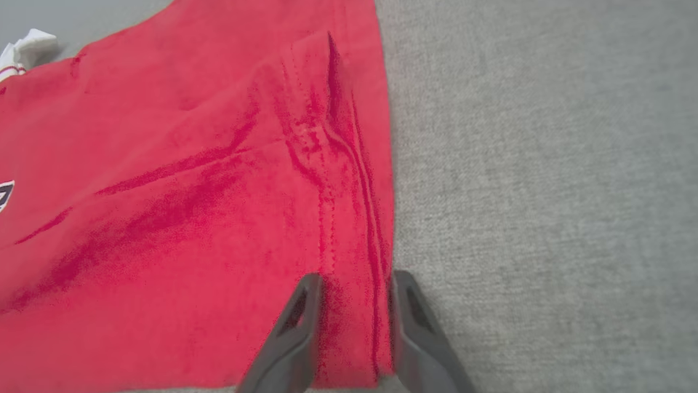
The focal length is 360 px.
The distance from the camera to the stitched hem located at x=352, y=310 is 95 mm.
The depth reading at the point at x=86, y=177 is 167 mm.
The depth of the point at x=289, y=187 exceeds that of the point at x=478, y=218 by 20 mm.
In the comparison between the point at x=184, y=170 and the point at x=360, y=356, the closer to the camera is the point at x=360, y=356.
